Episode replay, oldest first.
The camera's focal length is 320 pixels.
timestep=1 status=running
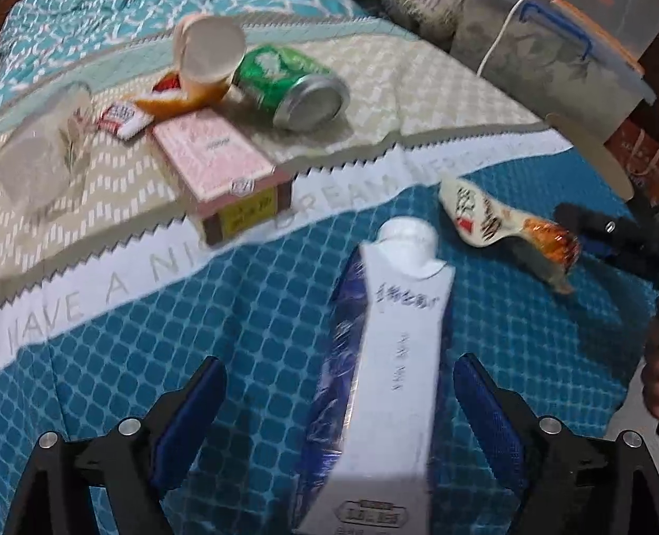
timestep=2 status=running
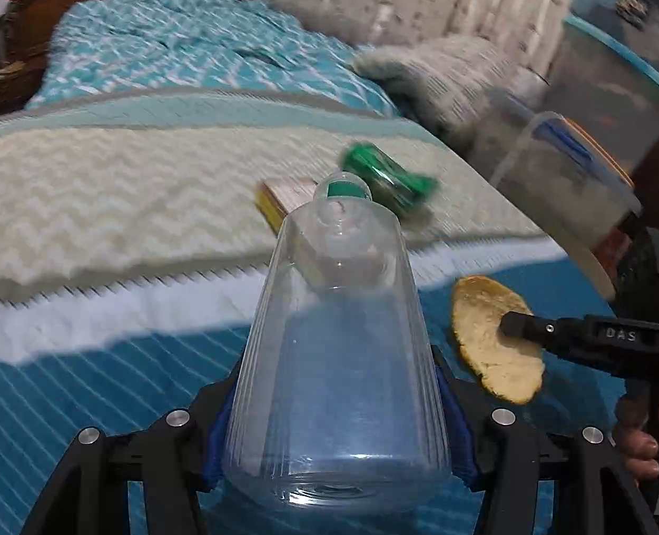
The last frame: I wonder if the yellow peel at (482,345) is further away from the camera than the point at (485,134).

No.

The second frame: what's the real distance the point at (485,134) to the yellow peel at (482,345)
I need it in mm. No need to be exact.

689mm.

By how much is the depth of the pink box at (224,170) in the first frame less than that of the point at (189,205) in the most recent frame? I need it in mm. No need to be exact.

81mm.

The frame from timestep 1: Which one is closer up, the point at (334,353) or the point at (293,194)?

The point at (334,353).

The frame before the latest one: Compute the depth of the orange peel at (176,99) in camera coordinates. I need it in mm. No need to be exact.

210mm.

